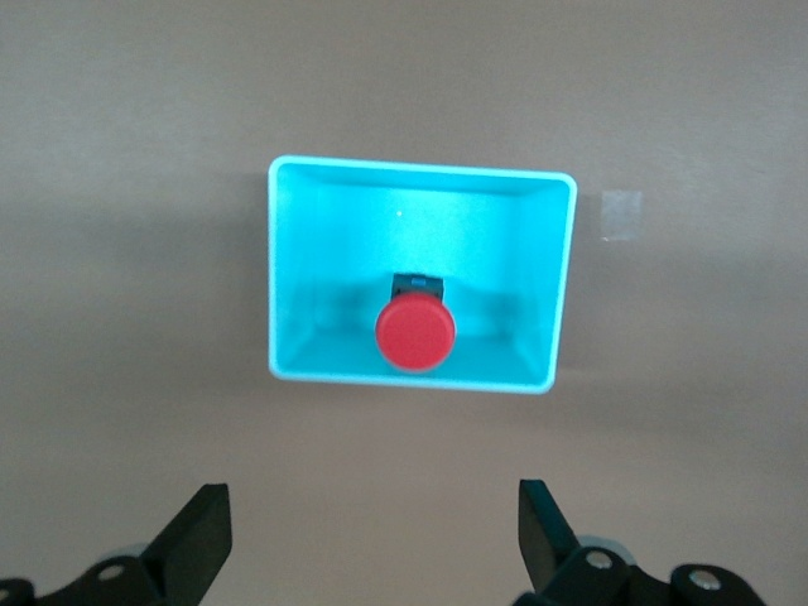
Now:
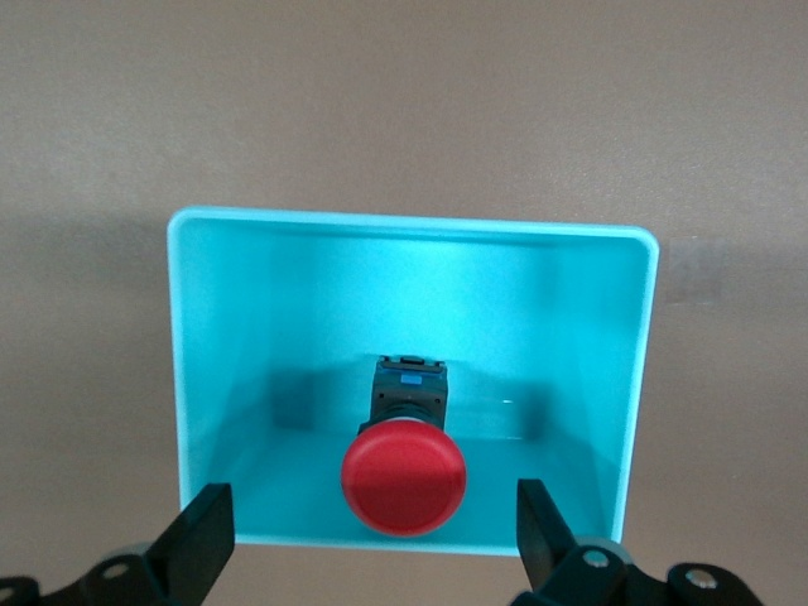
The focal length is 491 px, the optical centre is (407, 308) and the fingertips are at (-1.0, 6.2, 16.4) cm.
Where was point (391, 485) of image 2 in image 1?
[406, 336]
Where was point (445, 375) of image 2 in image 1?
[441, 282]
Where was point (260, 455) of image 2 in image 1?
[313, 337]
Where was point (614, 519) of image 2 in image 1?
[549, 363]
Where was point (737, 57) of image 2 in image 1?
[650, 62]
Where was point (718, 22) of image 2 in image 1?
[637, 36]
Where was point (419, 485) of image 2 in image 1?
[424, 336]
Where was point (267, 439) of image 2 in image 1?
[316, 329]
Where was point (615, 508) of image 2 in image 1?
[550, 354]
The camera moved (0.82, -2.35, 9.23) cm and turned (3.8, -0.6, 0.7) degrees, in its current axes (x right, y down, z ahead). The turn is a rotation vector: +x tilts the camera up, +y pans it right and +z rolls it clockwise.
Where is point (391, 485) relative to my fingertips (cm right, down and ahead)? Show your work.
Match in image 1: (406, 336)
Lens distortion: small
With the camera's turn undone = (406, 336) rotated by (-3.8, 0.6, -0.7) degrees = (412, 369)
Shift in y = 369 − 485 = -116 px
Pixels from centre = 369 − 308 = 61 px
Depth = (focal length × move down − pixels from centre × move ahead) / shift = (491 × (-2.35) − 61 × 9.23) / (-116) = (-1153.85 − 563.03) / (-116) = -1716.88 / (-116) = 14.8 cm
Right of the camera = (x − centre x) × depth / focal length = (391 − 407) × 14.8 / 491 = -0.5 cm
Down from the camera = (y − centre y) × depth / focal length = (485 − 308) × 14.8 / 491 = 5.3 cm
Offset = (right, down, depth) − fingertips = (-0.5, 5.3, 14.8) − (-1.0, 6.2, 16.4) = (0.5, -0.9, -1.6) cm
If I closed now, would that point be between the fingertips? maybe
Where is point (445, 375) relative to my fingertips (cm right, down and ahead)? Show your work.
Match in image 1: (441, 282)
Lens distortion: small
With the camera's turn undone = (441, 282) rotated by (-3.8, 0.6, -0.7) degrees = (446, 314)
Shift in y = 314 − 375 = -61 px
Pixels from centre = 314 − 308 = 6 px
Depth = (focal length × move down − pixels from centre × move ahead) / shift = (491 × (-2.35) − 6 × 9.23) / (-61) = (-1153.85 − 55.38) / (-61) = -1209.23 / (-61) = 19.8 cm
Right of the camera = (x − centre x) × depth / focal length = (445 − 407) × 19.8 / 491 = 1.5 cm
Down from the camera = (y − centre y) × depth / focal length = (375 − 308) × 19.8 / 491 = 2.7 cm
Offset = (right, down, depth) − fingertips = (1.5, 2.7, 19.8) − (-1.0, 6.2, 16.4) = (2.5, -3.5, 3.4) cm
If I closed now, would that point be between the fingertips? no
